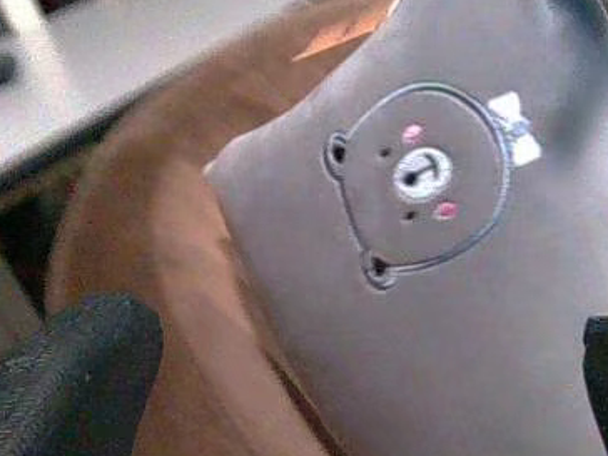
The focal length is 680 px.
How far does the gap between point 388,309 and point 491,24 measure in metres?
0.133

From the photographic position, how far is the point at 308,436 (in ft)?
1.241

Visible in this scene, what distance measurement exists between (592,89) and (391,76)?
8.8 centimetres

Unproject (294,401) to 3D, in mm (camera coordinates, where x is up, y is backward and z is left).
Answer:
(-101, -389, 5)

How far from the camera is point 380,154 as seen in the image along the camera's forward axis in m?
0.319

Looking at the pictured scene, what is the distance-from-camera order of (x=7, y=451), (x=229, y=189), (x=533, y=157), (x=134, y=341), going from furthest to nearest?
1. (x=229, y=189)
2. (x=533, y=157)
3. (x=134, y=341)
4. (x=7, y=451)

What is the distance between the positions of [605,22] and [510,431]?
177 mm

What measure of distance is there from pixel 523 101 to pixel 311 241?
122 millimetres

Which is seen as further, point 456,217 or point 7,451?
point 456,217

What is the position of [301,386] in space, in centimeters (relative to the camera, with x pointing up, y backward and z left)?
(-8.9, -37.6, 0.1)

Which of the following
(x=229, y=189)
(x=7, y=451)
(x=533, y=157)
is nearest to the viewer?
(x=7, y=451)

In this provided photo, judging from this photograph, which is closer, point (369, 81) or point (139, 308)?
point (139, 308)

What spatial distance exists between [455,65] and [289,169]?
102mm

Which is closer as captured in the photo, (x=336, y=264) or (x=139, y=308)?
(x=139, y=308)

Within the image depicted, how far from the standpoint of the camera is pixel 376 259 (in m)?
0.322

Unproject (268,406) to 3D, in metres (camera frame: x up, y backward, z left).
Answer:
(-0.102, -0.384, 0.020)

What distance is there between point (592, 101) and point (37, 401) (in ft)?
0.866

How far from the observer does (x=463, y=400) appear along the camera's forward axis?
0.992 ft

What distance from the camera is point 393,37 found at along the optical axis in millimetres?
320

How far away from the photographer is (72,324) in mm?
84

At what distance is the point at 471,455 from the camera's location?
0.305 m

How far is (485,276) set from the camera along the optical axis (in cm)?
29.2

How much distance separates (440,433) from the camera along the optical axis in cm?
31.2
